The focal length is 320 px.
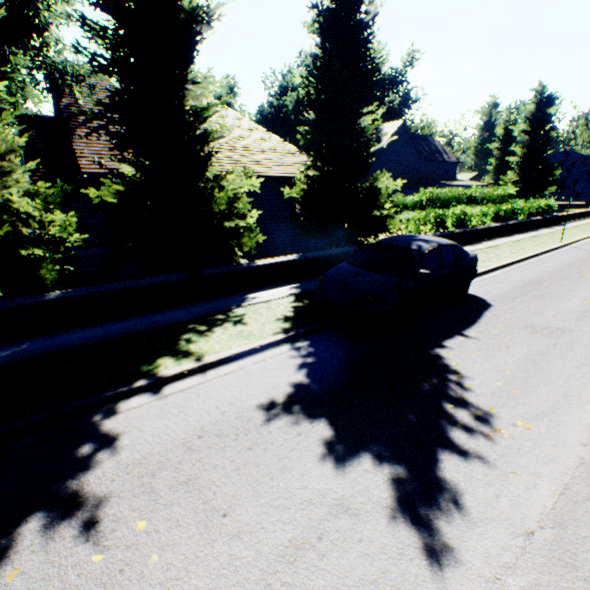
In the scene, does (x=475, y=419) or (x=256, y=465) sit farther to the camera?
(x=475, y=419)

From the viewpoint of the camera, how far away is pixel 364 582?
2404 millimetres

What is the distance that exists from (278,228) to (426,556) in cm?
1305

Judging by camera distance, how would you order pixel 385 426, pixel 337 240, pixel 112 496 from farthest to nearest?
pixel 337 240 → pixel 385 426 → pixel 112 496

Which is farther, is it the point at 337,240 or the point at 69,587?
the point at 337,240

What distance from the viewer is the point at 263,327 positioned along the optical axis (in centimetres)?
673

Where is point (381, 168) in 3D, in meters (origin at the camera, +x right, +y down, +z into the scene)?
(11.03, -16.08, 40.12)

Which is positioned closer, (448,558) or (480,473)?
(448,558)

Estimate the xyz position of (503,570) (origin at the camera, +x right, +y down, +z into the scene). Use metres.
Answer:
(1.61, 2.12, 2.44)

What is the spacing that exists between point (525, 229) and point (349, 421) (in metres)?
23.4

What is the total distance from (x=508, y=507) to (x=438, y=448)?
31.4 inches

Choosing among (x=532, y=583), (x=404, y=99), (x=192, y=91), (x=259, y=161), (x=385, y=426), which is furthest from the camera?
(x=404, y=99)

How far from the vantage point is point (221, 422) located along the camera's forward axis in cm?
415

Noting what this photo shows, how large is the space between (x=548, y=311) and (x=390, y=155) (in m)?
38.3

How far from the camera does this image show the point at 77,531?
287 centimetres

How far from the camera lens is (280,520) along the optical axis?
288 centimetres

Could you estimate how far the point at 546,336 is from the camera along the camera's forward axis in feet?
20.3

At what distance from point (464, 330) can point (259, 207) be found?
976cm

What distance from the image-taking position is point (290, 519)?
9.47 ft

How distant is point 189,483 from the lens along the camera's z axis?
329cm

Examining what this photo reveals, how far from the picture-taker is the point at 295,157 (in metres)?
15.1

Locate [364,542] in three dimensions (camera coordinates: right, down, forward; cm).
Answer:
(59, 207, 268)

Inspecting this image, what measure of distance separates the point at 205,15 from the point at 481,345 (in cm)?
1063
